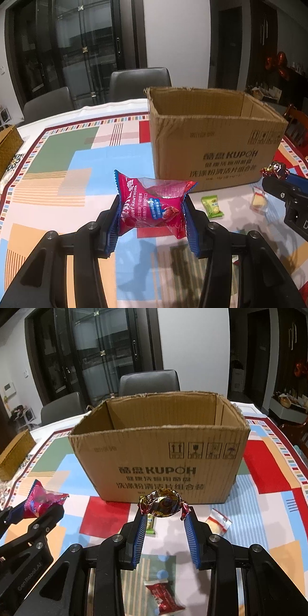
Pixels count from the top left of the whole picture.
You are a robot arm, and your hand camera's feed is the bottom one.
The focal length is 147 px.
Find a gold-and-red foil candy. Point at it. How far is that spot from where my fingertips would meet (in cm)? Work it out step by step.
Where the fingertips would meet: pixel (166, 511), depth ≈ 12.9 cm
Gold-and-red foil candy: pixel (163, 503), depth ≈ 11.0 cm
Forward = object depth − fingertip depth = 11.0 − 12.9 = -1.9 cm
Right of the fingertips ≈ -0.3 cm
Down from the fingertips ≈ -1.2 cm
Total distance = √(forward² + right² + down²) = √((-1.9)² + (-0.3)² + (-1.2)²) = 2.3 cm
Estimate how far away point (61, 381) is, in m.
1.41
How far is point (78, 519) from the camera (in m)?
0.24
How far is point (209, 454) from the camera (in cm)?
16.3
